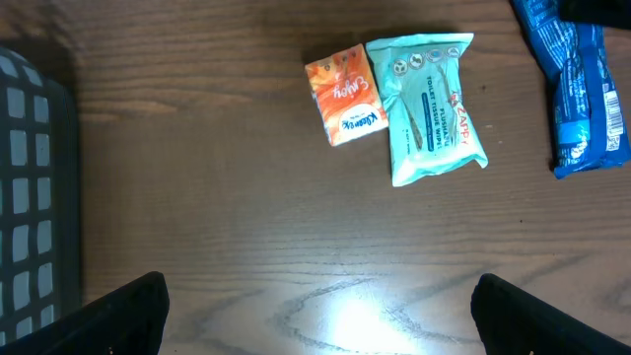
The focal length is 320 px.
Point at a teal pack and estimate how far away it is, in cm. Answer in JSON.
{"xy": [435, 142], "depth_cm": 25.8}
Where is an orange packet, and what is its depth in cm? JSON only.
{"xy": [347, 99], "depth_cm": 27.0}
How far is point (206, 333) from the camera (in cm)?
31.5
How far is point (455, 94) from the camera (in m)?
0.252
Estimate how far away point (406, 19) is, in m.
0.297
